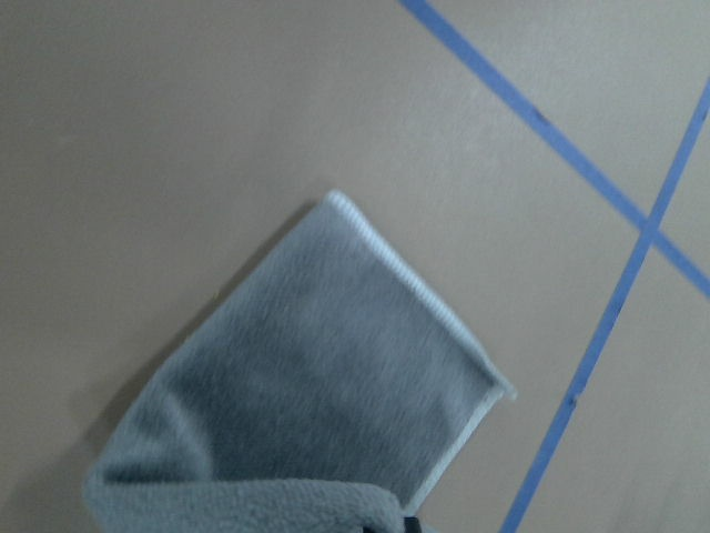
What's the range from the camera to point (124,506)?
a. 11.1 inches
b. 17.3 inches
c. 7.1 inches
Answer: c.
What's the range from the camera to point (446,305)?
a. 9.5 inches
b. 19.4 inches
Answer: a.
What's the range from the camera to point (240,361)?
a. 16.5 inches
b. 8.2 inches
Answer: b.
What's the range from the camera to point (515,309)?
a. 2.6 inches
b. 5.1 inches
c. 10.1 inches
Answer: c.
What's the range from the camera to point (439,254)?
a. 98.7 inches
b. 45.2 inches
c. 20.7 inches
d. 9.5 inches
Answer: d.
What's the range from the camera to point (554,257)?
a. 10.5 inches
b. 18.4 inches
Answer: a.
